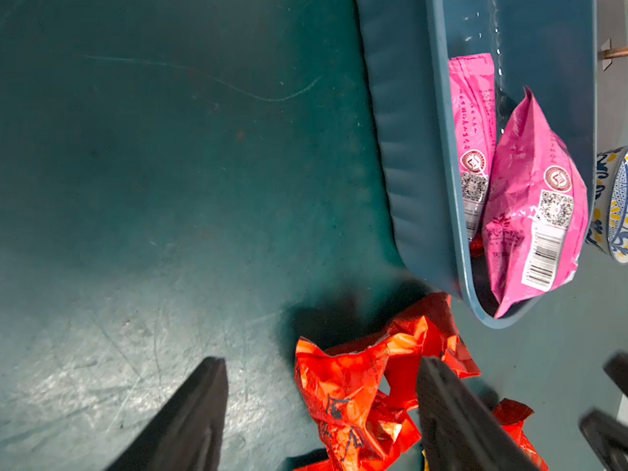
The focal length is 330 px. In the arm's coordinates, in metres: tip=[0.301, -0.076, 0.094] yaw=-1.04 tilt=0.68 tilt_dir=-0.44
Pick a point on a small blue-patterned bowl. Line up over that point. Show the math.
Small blue-patterned bowl: at (621, 224)
Where the gripper would land: (232, 288)
Error right in the image ≈ 0.430 m
Error up in the image ≈ -0.008 m (as if seen from straight overhead; perspective puts the point's pixel above the landing spot)
Image right, in the arm's axes = (cos(yaw), sin(yaw)) = (cos(-1.04), sin(-1.04)) = (0.506, -0.862)
Image up, in the arm's axes = (-sin(yaw), cos(yaw)) = (0.862, 0.506)
Move = error right * image right + error up * image up = 0.430 * (0.506, -0.862) + (-0.008) * (0.862, 0.506) = (0.211, -0.375) m
Target = tip + move = (0.301, -0.076) + (0.211, -0.375) = (0.512, -0.451) m
Length of the move = sqrt(0.211^2 + (-0.375)^2) = 0.430 m
Lined up before moving (within 0.02 m)? 0.430 >= 0.02, so no
